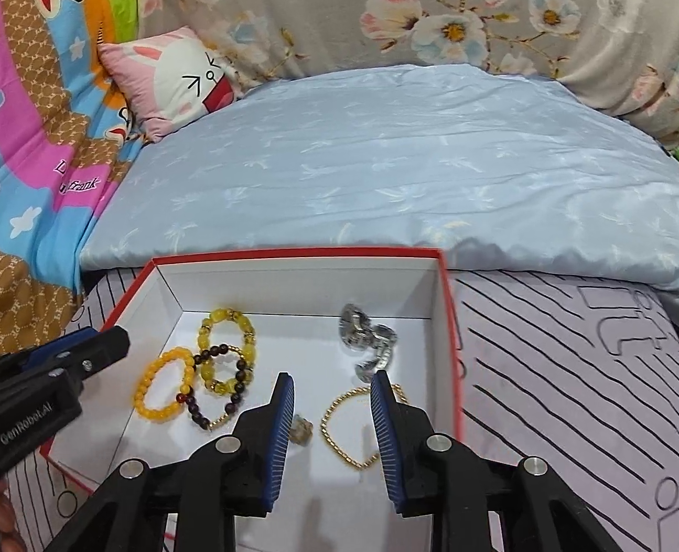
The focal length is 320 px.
| camera-to-point (128,112) distance (cm) | 62.3 |
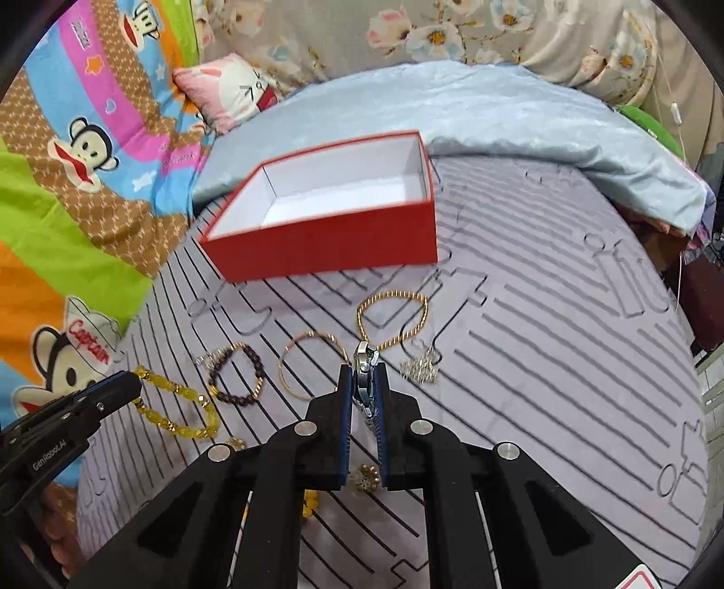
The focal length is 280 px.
| camera-to-point (581,167) distance (cm) | 31.6 |
